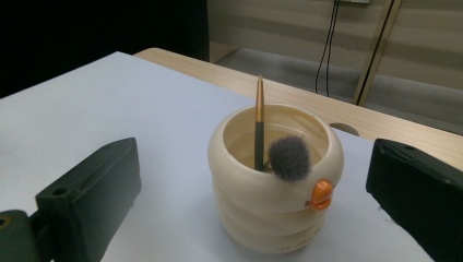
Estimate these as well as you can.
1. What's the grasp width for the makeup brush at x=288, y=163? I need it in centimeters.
roughly 2 cm
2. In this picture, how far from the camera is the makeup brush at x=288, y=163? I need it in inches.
roughly 5 in
